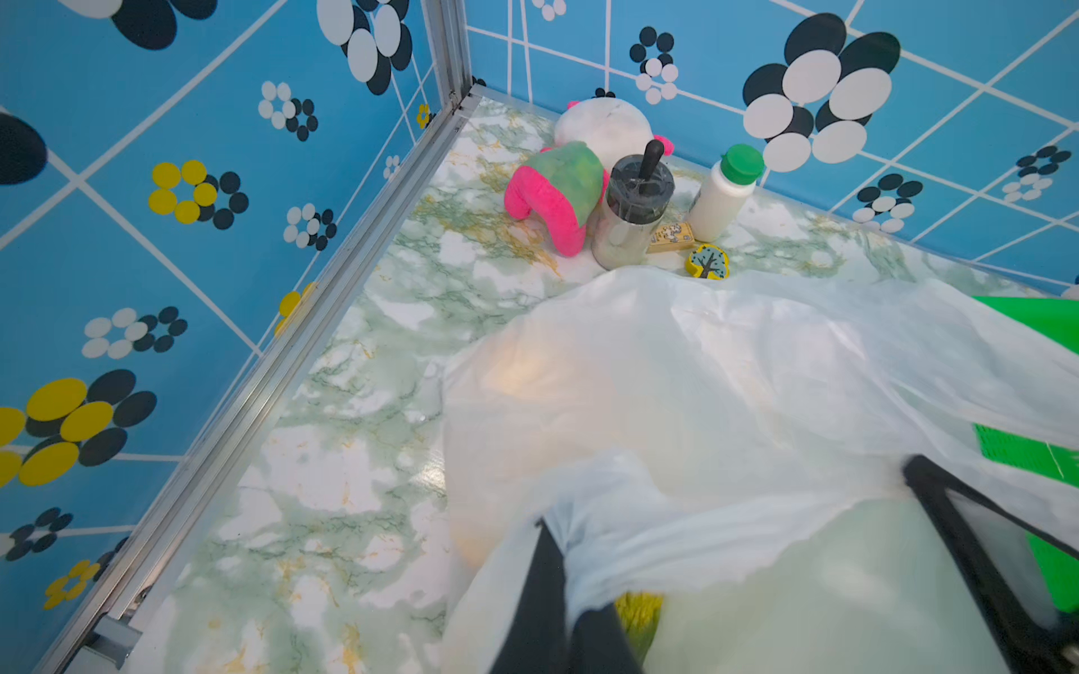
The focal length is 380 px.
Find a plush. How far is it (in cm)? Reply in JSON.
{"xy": [556, 188], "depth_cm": 39.3}
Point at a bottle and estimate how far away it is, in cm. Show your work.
Position in the image: (728, 186)
Endpoints: (705, 180), (742, 205)
Size in pixels = √((742 − 705)² + (205 − 180)²) = 45 px
Actual size ≈ 4.7 cm
Distance from the camera = focal length × actual size / size in pixels = 380 × 4.7 / 45 = 39.7 cm
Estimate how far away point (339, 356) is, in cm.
37.2
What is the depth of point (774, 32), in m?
0.41
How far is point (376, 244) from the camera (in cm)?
43.9
